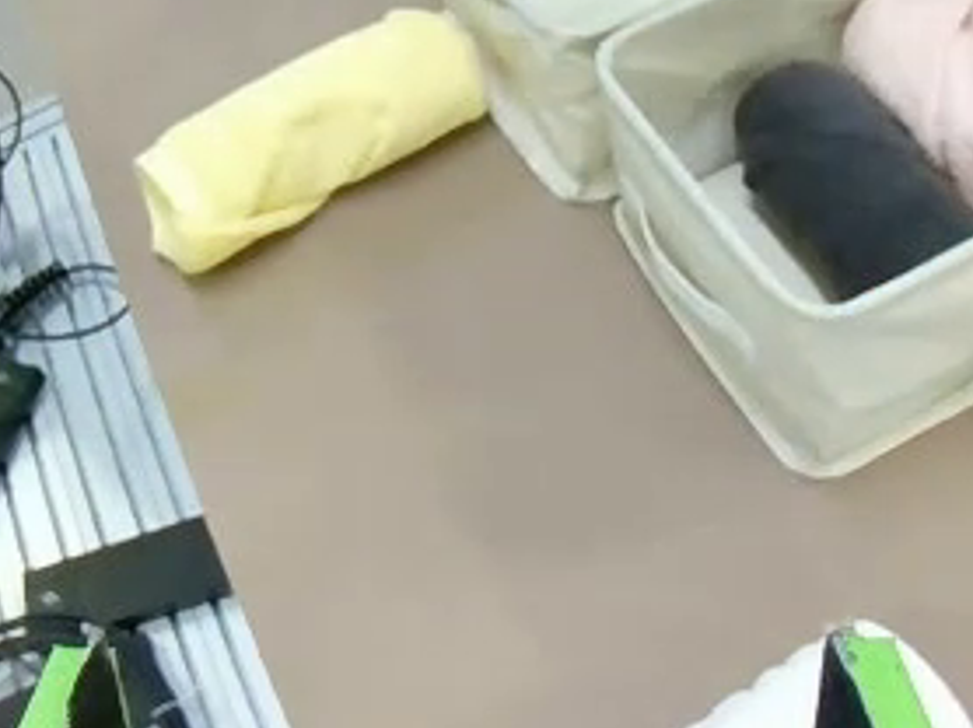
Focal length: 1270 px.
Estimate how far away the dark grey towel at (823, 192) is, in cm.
71.0
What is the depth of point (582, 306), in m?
0.721
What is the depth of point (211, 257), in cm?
75.8
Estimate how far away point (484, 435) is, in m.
0.683
